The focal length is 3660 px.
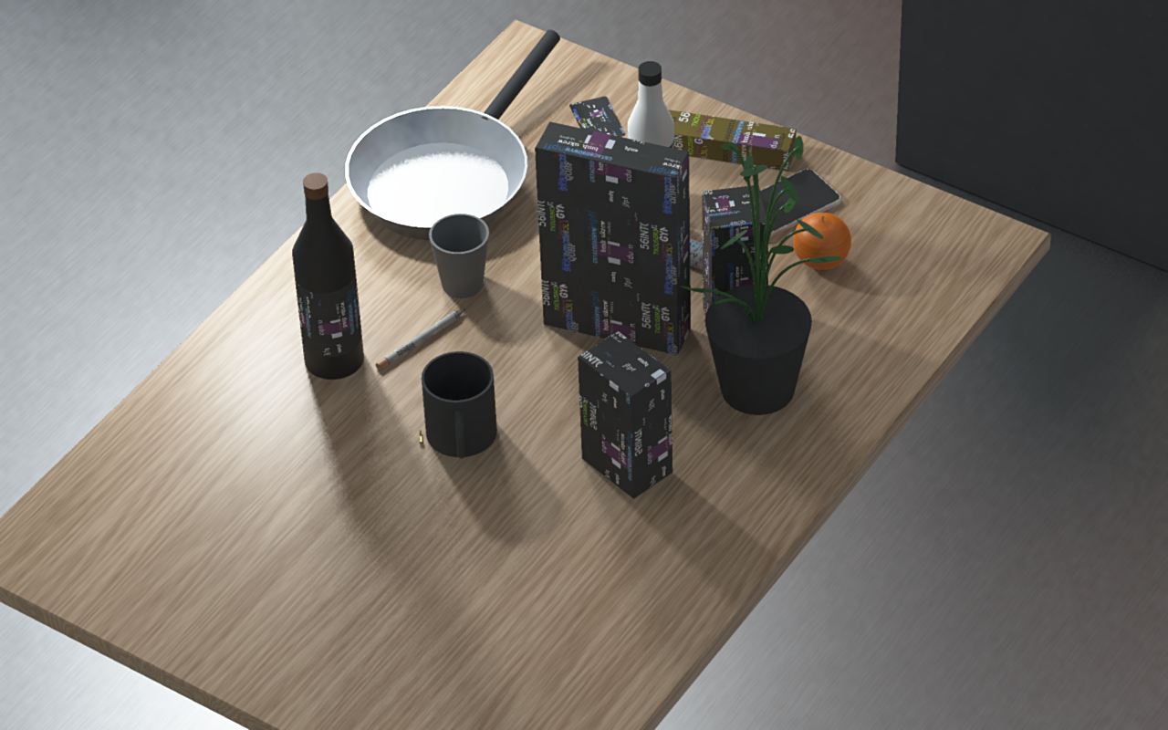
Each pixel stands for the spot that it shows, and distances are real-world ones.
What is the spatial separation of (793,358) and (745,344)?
0.062m

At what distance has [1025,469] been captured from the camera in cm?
567.3

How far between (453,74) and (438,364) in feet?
6.418

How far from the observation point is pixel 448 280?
4.685m

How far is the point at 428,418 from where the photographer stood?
14.716 feet

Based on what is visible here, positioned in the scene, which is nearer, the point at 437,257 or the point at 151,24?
the point at 437,257

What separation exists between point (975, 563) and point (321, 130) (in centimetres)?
146.8

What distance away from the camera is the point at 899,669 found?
539.2 cm

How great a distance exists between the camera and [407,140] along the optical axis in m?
4.909

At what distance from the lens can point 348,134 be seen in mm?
6281

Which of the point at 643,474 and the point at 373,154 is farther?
the point at 373,154

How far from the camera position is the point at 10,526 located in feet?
14.572

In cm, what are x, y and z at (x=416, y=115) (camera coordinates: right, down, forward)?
(-22.4, -33.4, 490.5)

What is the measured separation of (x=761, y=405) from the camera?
452.5 cm

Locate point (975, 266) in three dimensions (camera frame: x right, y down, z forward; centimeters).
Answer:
(50.5, -12.6, 472.1)

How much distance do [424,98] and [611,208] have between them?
1908mm

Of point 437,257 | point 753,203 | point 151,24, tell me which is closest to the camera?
point 753,203
